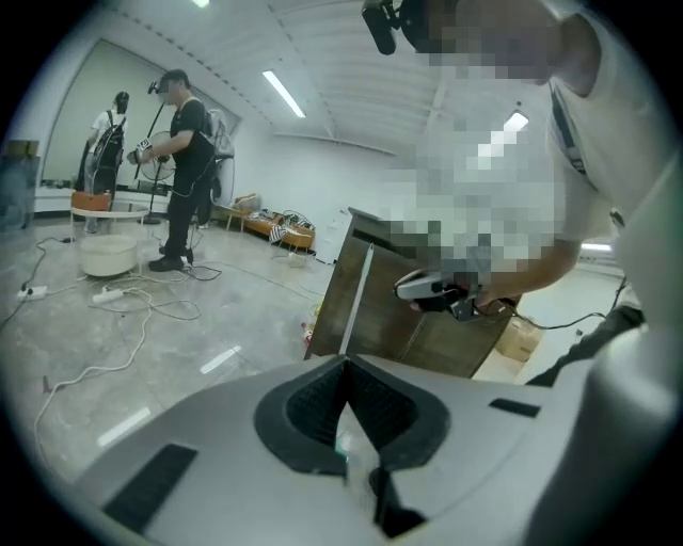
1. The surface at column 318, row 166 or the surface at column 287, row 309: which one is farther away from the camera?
The surface at column 318, row 166 is more distant.
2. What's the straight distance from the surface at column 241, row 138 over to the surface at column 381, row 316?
About 4.85 m, straight-line.
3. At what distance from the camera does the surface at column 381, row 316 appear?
0.60 m or so.
